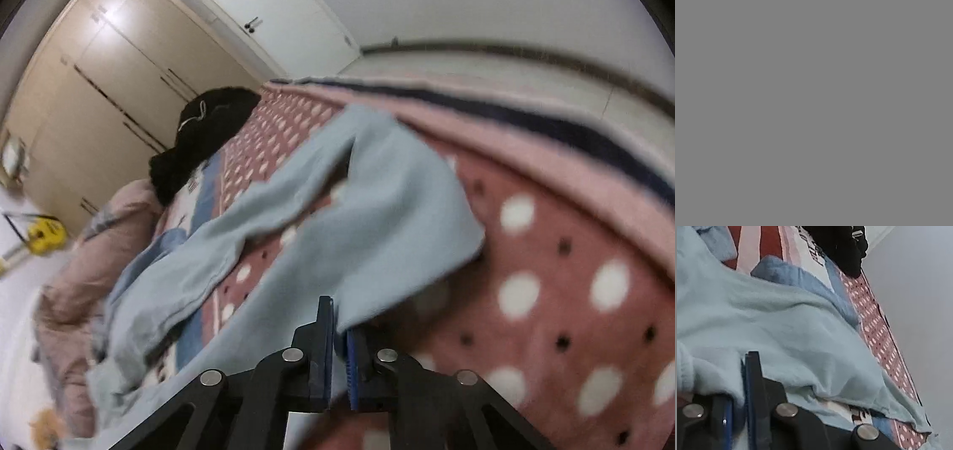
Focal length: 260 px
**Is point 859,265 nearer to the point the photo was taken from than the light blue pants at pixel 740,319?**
No

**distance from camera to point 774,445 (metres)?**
0.072 m

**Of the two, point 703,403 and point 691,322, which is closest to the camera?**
Point 703,403

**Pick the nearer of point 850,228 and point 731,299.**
Point 731,299

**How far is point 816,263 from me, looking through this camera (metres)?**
0.849 m

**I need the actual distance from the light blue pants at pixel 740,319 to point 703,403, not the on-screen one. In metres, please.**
0.287 m

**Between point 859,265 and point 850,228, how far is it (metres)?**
0.166 m

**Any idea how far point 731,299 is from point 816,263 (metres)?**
0.540 m

